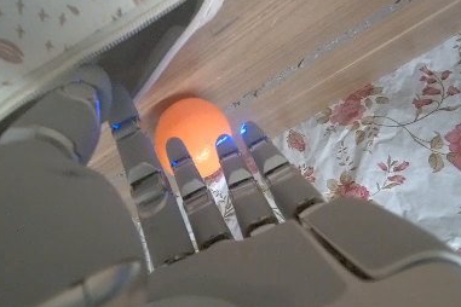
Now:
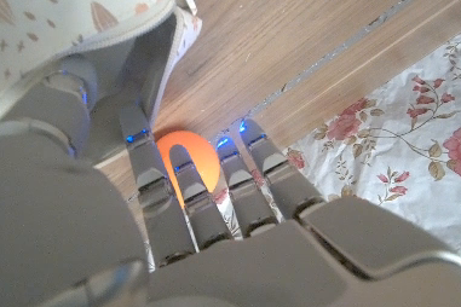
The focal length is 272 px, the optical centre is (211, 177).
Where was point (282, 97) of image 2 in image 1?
[296, 73]
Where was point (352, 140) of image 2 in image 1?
[355, 126]
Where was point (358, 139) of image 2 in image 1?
[362, 126]
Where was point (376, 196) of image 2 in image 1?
[375, 184]
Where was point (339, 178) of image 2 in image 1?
[339, 163]
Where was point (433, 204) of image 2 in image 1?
[429, 195]
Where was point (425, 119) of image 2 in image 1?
[429, 110]
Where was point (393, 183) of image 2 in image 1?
[392, 172]
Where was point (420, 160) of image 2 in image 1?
[421, 151]
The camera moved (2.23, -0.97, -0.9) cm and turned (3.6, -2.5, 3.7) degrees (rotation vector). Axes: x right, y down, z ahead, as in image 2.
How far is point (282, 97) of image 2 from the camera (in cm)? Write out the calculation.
Same point in image 1: (296, 73)
Lens distortion: small, but non-square pixels can throw off triangulation
Depth by eye ~ 34.5 cm
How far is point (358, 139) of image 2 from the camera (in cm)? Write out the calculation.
Same point in image 1: (362, 126)
Lens distortion: small
Without the rotation = (362, 126) rotated by (-3.6, 2.5, -3.7) degrees = (373, 132)
Parallax in x = 373 - 358 = 15 px
Pixels from centre = 373 - 211 = 162 px
Depth = (focal length * move right - pixels from centre * move ahead) / parallax = (272 * 2.23 - 162 * (-0.9)) / 15 = (606.56 - (-145.8)) / 15 = 752.36 / 15 = 50.2 cm
